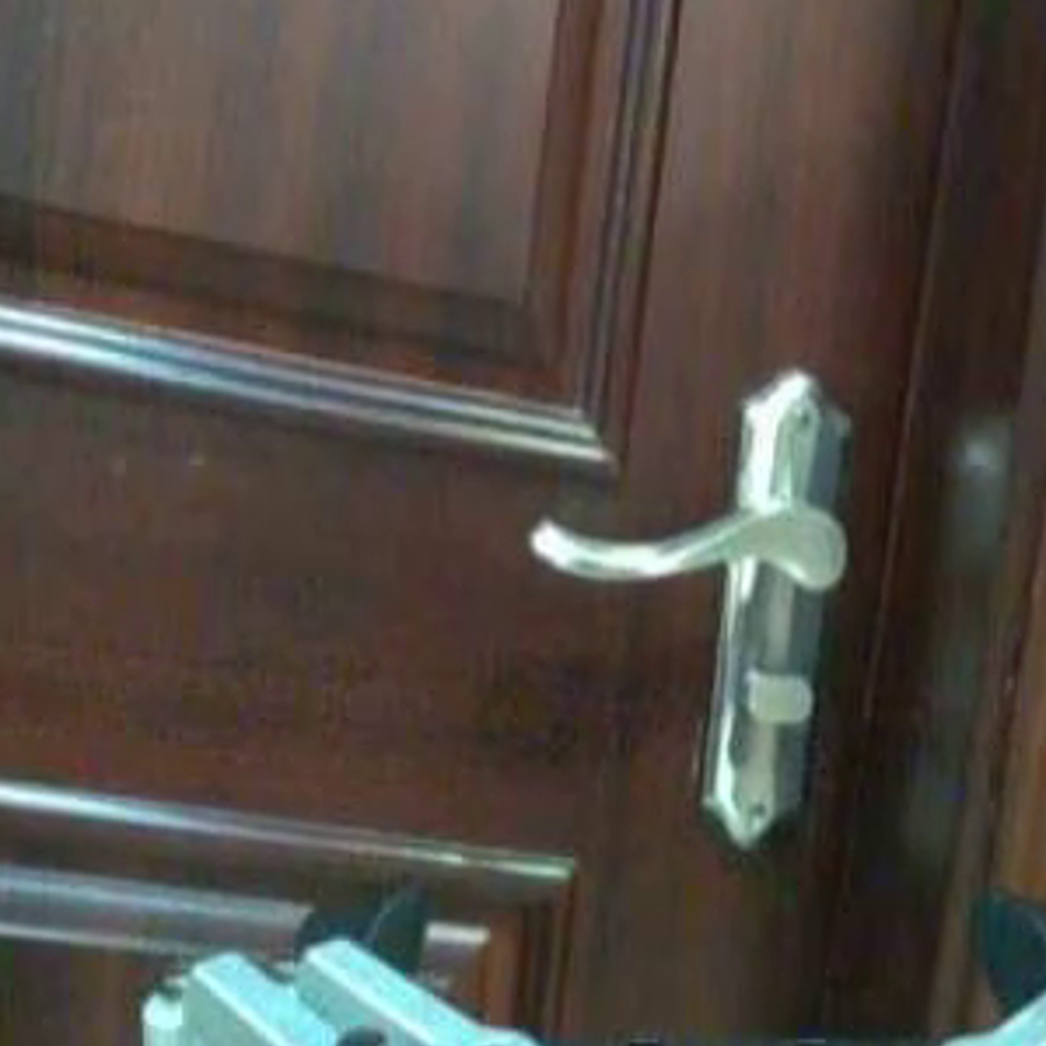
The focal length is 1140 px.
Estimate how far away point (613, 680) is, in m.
0.456
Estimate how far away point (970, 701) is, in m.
0.394
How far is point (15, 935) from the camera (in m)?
0.432
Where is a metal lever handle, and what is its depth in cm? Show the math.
Position in the image: (795, 536)
Endpoints: (533, 547), (844, 547)
Size in the image = 844 − 533 = 311 px
Actual size ≈ 11.4 cm
Distance from the camera = focal length × actual size / size in the image = 1140 × 11.4 / 311 = 41.8 cm
